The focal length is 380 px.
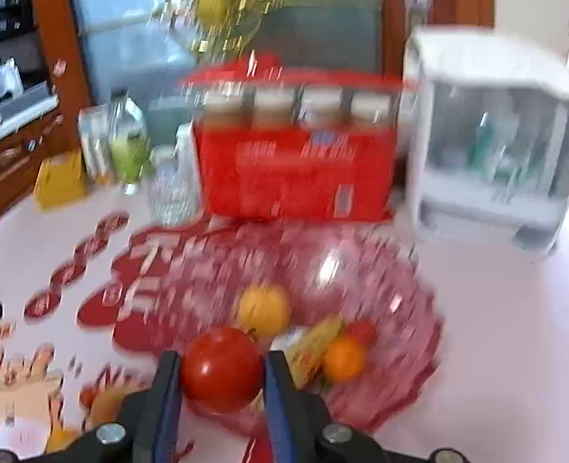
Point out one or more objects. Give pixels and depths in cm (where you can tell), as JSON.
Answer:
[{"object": "red tomato", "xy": [222, 370], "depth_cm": 10.5}, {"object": "pink glass fruit bowl", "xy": [393, 271]}]

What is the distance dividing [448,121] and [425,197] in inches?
4.37

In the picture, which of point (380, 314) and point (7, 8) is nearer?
point (380, 314)

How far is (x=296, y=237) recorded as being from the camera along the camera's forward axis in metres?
0.449

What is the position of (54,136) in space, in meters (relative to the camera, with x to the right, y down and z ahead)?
(-1.123, -0.505, 1.584)

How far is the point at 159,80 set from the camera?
0.688 m

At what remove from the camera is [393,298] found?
386 millimetres

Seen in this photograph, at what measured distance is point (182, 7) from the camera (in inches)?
23.30

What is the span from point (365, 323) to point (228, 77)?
366 millimetres

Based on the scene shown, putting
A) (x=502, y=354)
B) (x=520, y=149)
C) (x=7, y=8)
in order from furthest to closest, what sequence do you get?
1. (x=7, y=8)
2. (x=520, y=149)
3. (x=502, y=354)

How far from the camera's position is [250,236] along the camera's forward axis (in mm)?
443

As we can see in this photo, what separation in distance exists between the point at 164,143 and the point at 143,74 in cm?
15.5

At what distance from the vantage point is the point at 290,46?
0.614 m

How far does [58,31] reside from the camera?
2.000ft

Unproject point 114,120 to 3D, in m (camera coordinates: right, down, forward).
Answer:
(-0.307, -0.212, 0.628)

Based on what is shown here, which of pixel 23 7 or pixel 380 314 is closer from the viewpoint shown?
pixel 380 314

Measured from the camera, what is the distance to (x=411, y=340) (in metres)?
0.331

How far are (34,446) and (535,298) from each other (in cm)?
63.5
